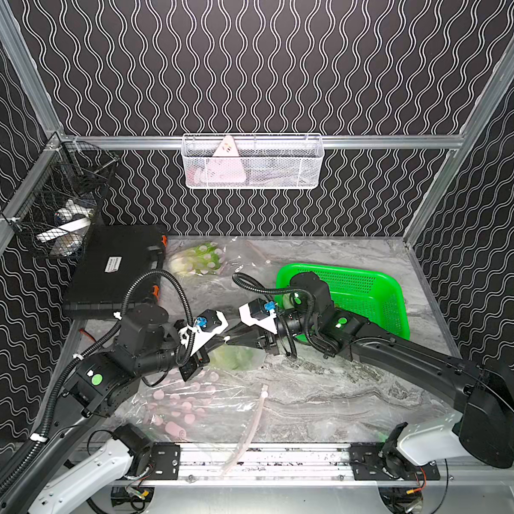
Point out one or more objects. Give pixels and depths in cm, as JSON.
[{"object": "pink triangular card", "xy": [226, 165], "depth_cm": 88.2}, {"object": "white items in black basket", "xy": [72, 222], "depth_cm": 76.5}]
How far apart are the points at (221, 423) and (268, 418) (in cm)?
12.2
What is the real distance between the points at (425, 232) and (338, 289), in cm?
44.0
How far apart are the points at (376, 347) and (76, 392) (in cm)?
46.9
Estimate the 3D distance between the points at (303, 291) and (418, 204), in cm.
82.1
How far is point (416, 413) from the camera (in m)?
0.830
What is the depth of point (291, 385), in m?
0.881
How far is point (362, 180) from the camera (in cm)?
108.3
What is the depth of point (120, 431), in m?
0.672
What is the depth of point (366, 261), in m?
1.173
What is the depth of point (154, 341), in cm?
50.6
